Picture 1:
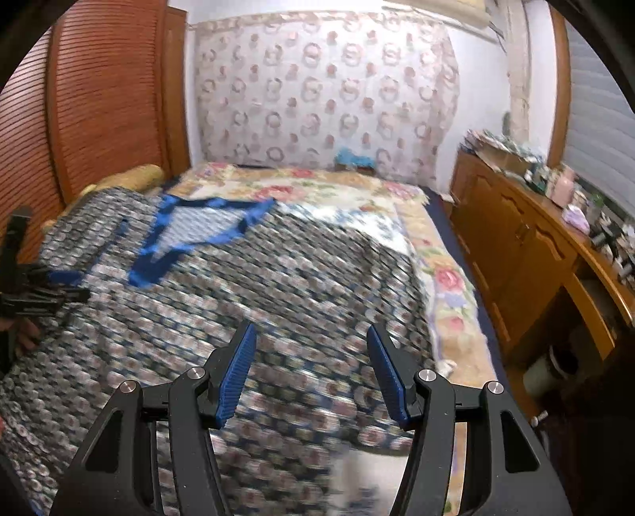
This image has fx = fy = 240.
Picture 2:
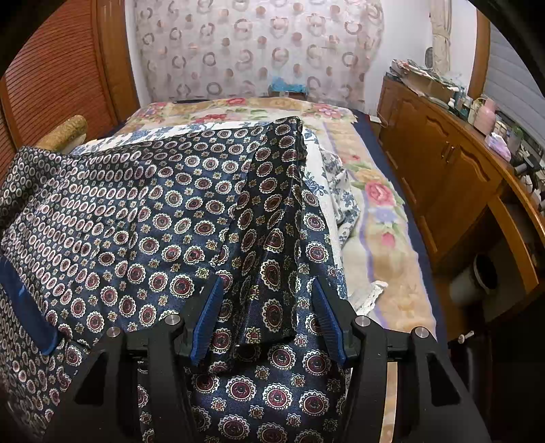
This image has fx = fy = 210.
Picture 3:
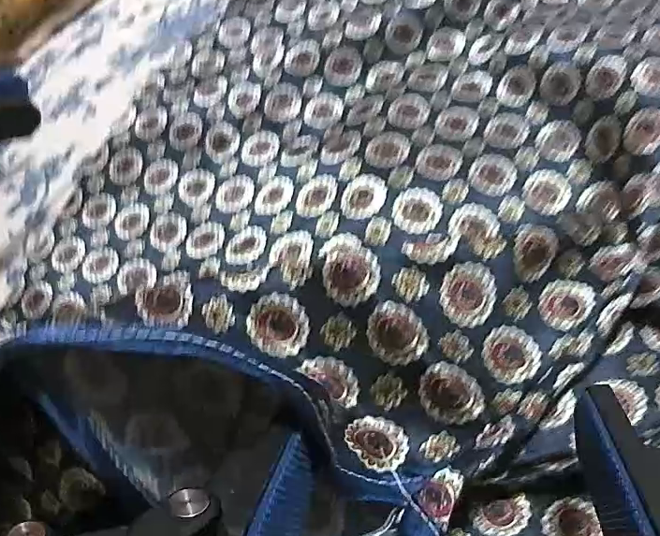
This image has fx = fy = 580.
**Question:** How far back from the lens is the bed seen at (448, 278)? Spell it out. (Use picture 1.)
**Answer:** Six hundred sixty-seven millimetres

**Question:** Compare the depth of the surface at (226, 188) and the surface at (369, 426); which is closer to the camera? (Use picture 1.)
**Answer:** The surface at (369, 426)

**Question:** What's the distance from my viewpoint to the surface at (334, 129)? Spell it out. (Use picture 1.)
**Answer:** One thousand seven hundred forty-seven millimetres

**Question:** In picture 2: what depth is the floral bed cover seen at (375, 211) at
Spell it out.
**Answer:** Five hundred twenty-six millimetres

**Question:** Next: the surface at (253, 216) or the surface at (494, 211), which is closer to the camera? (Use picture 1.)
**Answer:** The surface at (253, 216)

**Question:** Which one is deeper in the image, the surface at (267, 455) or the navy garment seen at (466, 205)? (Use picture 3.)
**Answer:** The navy garment seen at (466, 205)

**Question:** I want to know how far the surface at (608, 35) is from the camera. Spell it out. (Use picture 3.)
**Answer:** One hundred ninety-four millimetres

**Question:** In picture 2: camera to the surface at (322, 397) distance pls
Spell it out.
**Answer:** Eighty millimetres

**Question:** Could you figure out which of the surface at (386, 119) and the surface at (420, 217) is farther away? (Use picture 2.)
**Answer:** The surface at (386, 119)

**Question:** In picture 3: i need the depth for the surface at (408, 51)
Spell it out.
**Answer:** Two hundred thirty-four millimetres

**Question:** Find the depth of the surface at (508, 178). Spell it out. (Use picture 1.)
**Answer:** Nine hundred ninety-two millimetres

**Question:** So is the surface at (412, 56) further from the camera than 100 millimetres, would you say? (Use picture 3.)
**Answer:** Yes

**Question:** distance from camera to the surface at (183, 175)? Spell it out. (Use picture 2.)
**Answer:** One hundred ninety-four millimetres

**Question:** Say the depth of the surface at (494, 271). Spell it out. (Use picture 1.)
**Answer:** One thousand ninety-two millimetres

